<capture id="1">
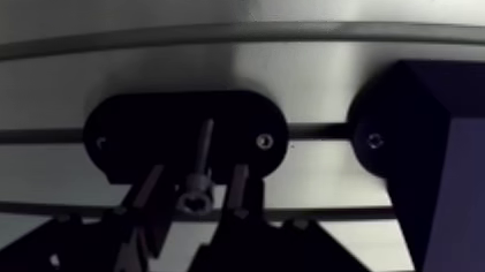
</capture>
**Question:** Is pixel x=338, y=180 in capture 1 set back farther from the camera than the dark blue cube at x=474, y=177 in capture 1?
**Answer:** yes

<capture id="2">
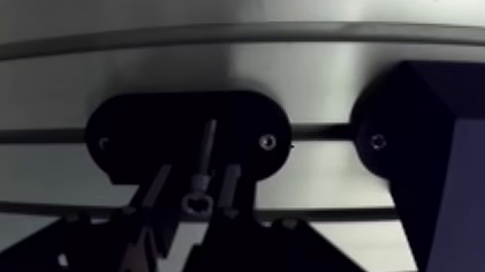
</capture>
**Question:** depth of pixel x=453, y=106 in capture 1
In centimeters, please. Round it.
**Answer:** 14 cm

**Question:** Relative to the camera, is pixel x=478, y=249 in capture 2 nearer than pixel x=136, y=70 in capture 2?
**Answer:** yes

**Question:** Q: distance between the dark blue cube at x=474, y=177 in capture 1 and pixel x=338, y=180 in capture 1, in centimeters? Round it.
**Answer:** 9 cm

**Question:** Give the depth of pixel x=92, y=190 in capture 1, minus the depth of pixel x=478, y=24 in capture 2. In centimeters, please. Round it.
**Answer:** 6 cm

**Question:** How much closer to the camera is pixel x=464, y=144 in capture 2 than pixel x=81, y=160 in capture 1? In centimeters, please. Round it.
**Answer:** 10 cm

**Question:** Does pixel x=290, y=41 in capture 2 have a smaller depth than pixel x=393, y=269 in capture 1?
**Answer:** yes

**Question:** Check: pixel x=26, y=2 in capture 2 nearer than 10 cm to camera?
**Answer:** no

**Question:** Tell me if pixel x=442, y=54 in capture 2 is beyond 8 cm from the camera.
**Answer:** yes

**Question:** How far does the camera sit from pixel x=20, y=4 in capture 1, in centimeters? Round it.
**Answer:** 20 cm

